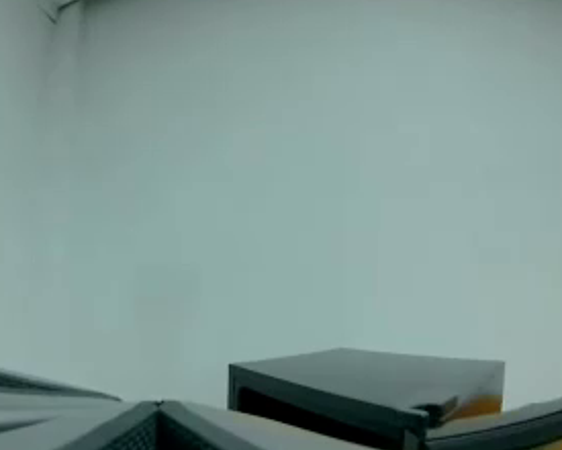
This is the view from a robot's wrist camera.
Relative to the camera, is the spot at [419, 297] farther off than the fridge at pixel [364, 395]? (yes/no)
Yes.
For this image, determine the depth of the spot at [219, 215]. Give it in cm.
The camera is 105.4 cm from the spot at [219, 215].
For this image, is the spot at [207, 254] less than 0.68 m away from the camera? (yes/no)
No.
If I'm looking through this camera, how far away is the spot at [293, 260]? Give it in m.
Its depth is about 1.028 m.
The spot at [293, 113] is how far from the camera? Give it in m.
I'd say 1.151 m.
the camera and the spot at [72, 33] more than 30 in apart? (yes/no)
Yes.
